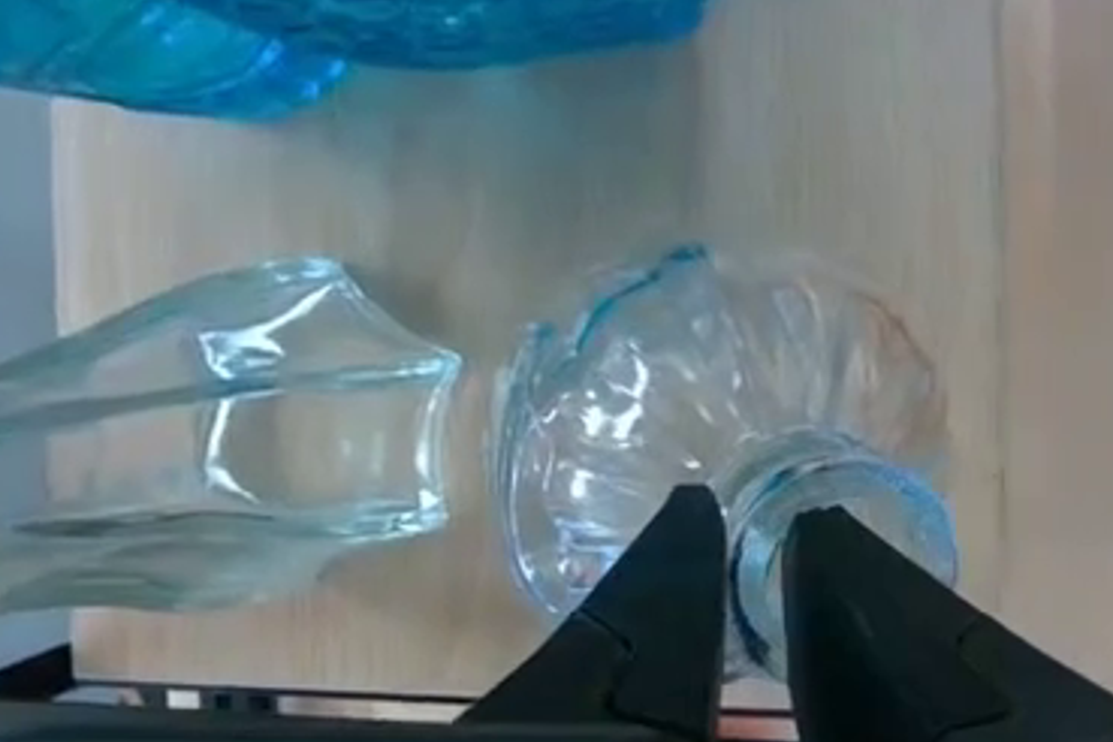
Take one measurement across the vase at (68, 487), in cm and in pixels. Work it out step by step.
Physical size ≈ 5.1 cm
Edge pixels: (37, 350), (95, 603)
Apparent size = √((95 − 37)² + (603 − 350)²) = 260 px
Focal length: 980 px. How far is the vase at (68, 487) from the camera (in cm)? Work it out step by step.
Distance = focal length × physical size / apparent size = 980 × 5.1 / 260 = 19.2 cm
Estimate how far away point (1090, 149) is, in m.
0.312
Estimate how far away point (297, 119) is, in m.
0.197
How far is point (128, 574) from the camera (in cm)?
18.9
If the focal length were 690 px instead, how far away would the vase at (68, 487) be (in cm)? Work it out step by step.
Distance = focal length × physical size / apparent size = 690 × 5.1 / 260 = 13.5 cm
